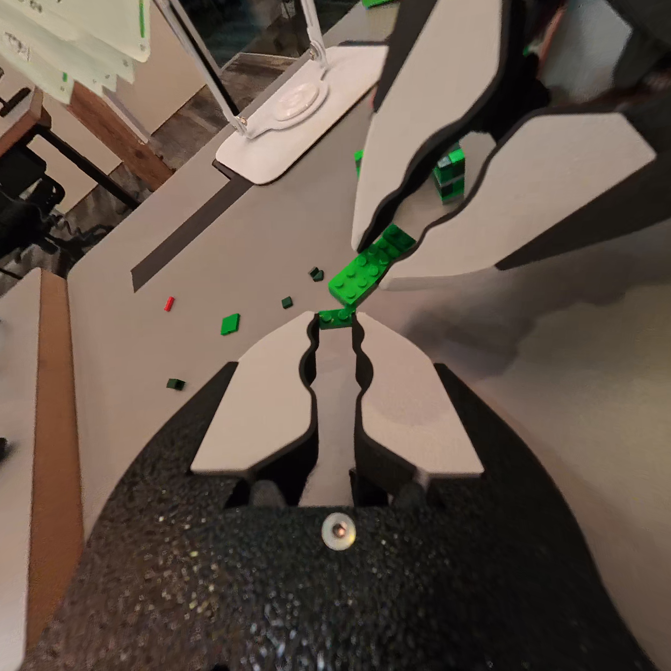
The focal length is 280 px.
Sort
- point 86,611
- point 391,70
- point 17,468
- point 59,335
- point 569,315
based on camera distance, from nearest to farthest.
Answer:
point 86,611
point 391,70
point 569,315
point 17,468
point 59,335

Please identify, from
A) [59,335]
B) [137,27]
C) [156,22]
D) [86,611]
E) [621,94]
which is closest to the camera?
[86,611]

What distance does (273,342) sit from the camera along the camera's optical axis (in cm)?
10.5

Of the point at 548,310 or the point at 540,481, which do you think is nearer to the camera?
the point at 540,481

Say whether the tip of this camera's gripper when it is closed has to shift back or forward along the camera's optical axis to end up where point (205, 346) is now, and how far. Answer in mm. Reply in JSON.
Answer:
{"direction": "forward", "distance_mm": 98}

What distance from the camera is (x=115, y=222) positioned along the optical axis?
2.24 meters

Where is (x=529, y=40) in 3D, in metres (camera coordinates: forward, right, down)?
(0.080, 0.056, -0.084)

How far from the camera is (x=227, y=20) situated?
110.81 inches

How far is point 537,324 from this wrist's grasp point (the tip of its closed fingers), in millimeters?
108

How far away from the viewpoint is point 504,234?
8.8cm

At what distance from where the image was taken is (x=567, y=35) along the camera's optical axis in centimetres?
8.3

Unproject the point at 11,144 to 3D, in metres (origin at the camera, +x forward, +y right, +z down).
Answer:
(0.990, -1.141, -0.672)

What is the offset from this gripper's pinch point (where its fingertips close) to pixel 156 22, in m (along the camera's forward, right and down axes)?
(2.313, -1.567, -2.723)

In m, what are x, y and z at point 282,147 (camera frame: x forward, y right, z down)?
(0.326, -0.061, -0.218)

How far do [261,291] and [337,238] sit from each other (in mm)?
79

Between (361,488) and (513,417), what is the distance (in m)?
0.08

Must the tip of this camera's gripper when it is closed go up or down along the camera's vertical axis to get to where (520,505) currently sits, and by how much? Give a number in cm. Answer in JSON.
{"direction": "down", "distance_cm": 4.3}

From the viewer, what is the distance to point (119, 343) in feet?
0.96

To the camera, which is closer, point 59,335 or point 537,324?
point 537,324

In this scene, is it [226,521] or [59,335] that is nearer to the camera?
[226,521]

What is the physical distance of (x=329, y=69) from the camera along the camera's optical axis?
0.36 metres

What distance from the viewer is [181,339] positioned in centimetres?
25.8

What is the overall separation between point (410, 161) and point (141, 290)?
33.5cm

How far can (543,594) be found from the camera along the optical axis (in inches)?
1.68

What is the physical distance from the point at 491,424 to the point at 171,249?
375 mm

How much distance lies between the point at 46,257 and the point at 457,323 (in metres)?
3.53

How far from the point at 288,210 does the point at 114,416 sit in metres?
0.25
